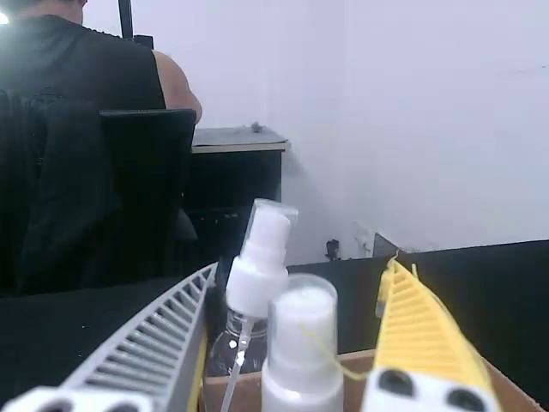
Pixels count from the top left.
| which farther the point at (273, 111) or the point at (502, 77) | point at (273, 111) |
| distance camera to the point at (194, 75) (centimeters) | 171 |
| distance camera to the point at (521, 199) (centimeters) | 81 |
| the point at (411, 113) depth (from camera) (centimeters) | 115 |
